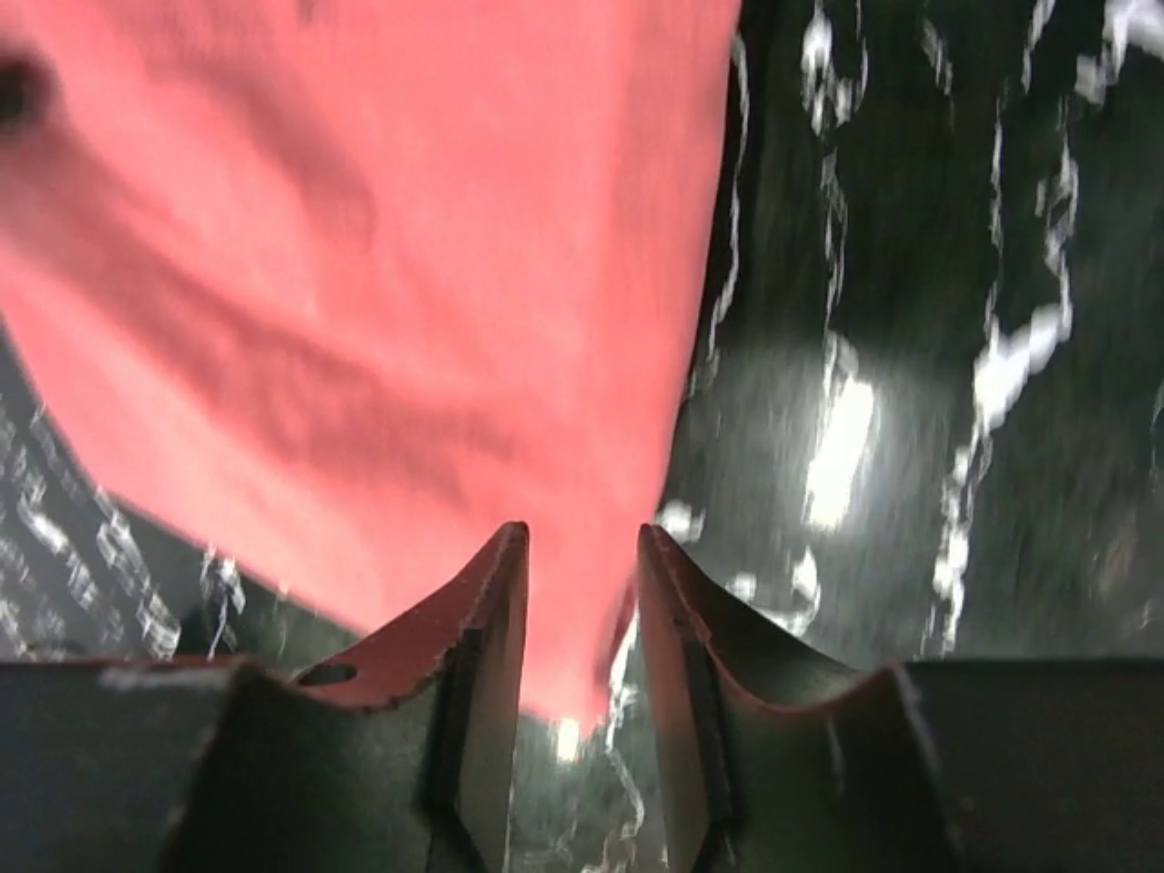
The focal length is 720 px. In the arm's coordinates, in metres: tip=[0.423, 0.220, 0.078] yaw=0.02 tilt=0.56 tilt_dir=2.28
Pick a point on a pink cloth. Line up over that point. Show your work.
Pink cloth: pixel (353, 262)
Where the gripper would land: (643, 453)
Gap right in the image: about -0.083 m
Gap up in the image: about 0.044 m
Image right, in the arm's axes = (cos(yaw), sin(yaw)) = (cos(0.02), sin(0.02)) = (1.000, 0.020)
Image up, in the arm's axes = (-sin(yaw), cos(yaw)) = (-0.020, 1.000)
Move = gap right * image right + gap up * image up = -0.083 * (1.000, 0.020) + 0.044 * (-0.020, 1.000) = (-0.084, 0.042) m
New position = tip + move = (0.423, 0.220) + (-0.084, 0.042) = (0.339, 0.262) m
Length of the move = sqrt((-0.084)^2 + 0.042^2) = 0.094 m
Lined up to begin with (within 0.02 m)? 0.094 >= 0.02, so no
